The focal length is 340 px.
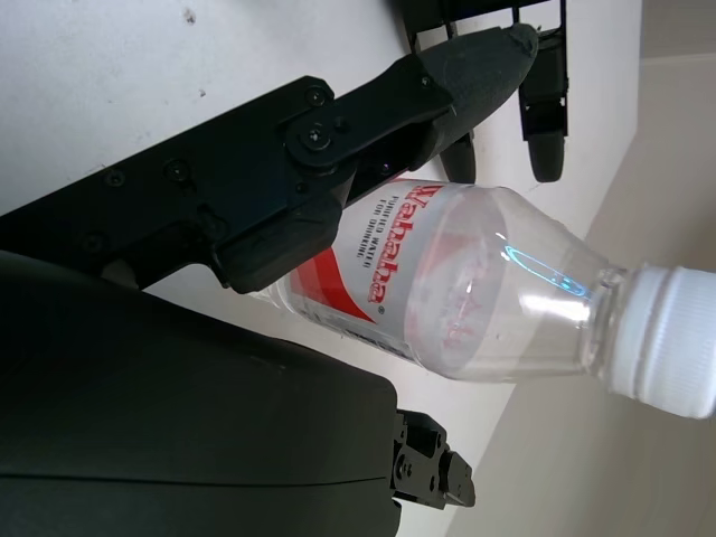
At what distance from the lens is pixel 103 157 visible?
0.456 ft

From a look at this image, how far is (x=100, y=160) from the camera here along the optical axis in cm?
13.8
